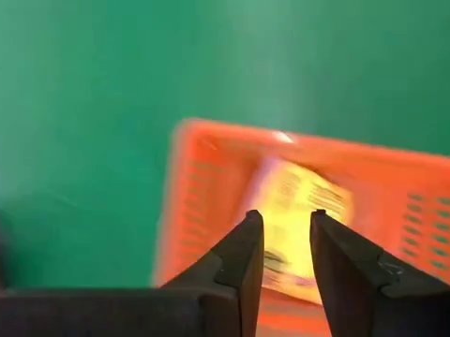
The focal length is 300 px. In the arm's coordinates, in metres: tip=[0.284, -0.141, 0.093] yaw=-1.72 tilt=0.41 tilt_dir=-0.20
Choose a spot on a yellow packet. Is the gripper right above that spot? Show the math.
Yellow packet: at (292, 192)
Where the gripper would land: (273, 210)
Gap right in the image ≈ 0.013 m
Gap up in the image ≈ 0.011 m
Image right, in the arm's axes = (cos(yaw), sin(yaw)) = (cos(-1.72), sin(-1.72)) = (-0.149, -0.989)
Image up, in the arm's axes = (-sin(yaw), cos(yaw)) = (0.989, -0.149)
Move = gap right · image right + gap up · image up = 0.013 · (-0.149, -0.989) + 0.011 · (0.989, -0.149) = (0.009, -0.014) m
Target = tip + move = (0.284, -0.141) + (0.009, -0.014) = (0.293, -0.155) m
Distance to move = √(0.009² + (-0.014)²) = 0.017 m
Lined up (within 0.02 m)? 0.017 < 0.02, so yes
